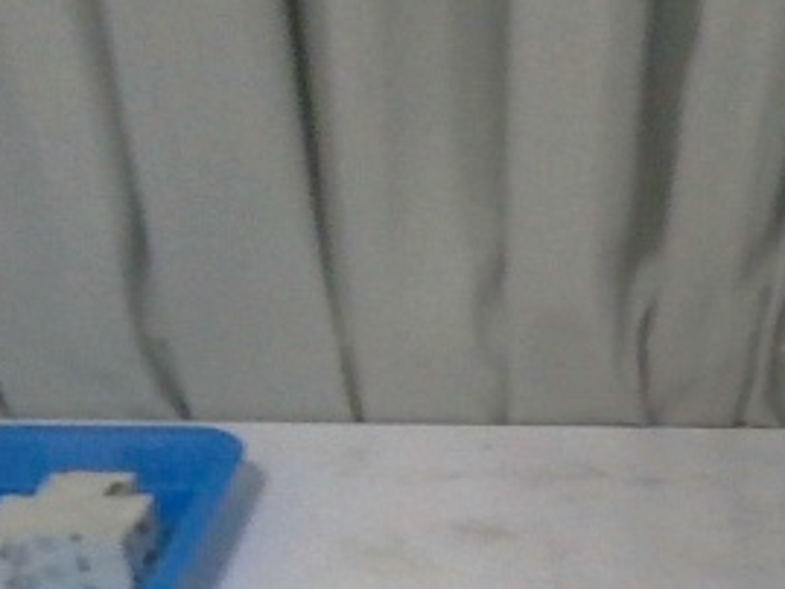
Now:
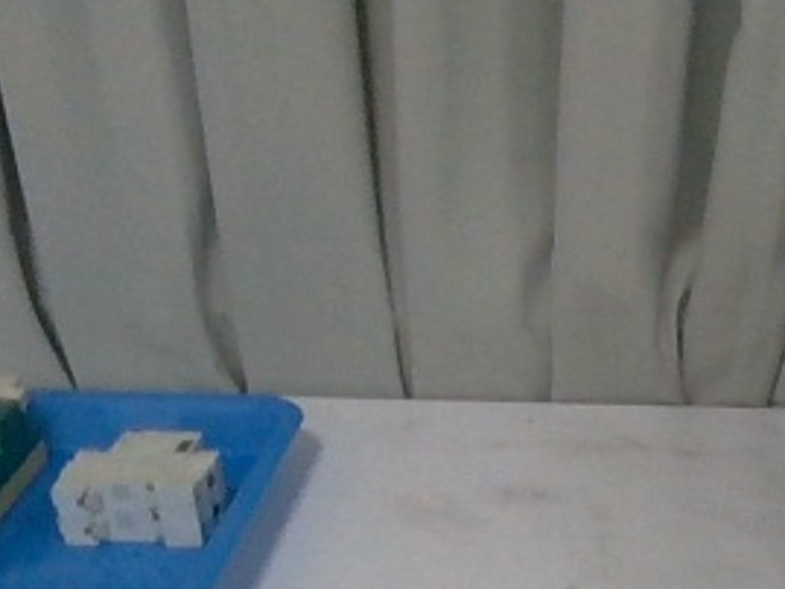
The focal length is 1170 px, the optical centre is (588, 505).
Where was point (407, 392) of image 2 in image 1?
[357, 416]
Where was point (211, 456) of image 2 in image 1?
[143, 501]
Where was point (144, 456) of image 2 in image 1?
[71, 502]
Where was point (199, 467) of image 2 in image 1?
[129, 515]
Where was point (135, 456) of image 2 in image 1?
[62, 502]
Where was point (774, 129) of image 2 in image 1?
[738, 143]
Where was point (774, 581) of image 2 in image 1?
out of view
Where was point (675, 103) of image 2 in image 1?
[632, 116]
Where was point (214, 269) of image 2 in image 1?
[148, 292]
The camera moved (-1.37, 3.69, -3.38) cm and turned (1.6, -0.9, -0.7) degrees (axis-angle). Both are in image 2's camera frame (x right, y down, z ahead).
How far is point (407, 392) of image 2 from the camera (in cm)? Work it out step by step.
Match in image 1: (357, 416)
Lens distortion: small
Without the rotation = (357, 416) rotated by (-1.6, 0.9, 0.7) degrees = (377, 446)
Disparity in y = 446 − 392 = 54 px
Pixels from centre = 446 − 505 = -59 px
Depth = (focal length × move down − pixels from centre × move ahead) ÷ disparity = (1170 × 3.69 − (-59) × (-3.38)) ÷ 54 = (4317.3 − 199.42) ÷ 54 = 4117.88 ÷ 54 = 76.3 cm
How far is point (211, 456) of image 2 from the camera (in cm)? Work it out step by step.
Match in image 1: (143, 501)
Lens distortion: small
Without the rotation = (143, 501) rotated by (-1.6, 0.9, 0.7) degrees = (164, 528)
Disparity in y = 528 − 456 = 72 px
Pixels from centre = 528 − 505 = 23 px
Depth = (focal length × move down − pixels from centre × move ahead) ÷ disparity = (1170 × 3.69 − 23 × (-3.38)) ÷ 72 = (4317.3 − (-77.74)) ÷ 72 = 4395.04 ÷ 72 = 61.0 cm
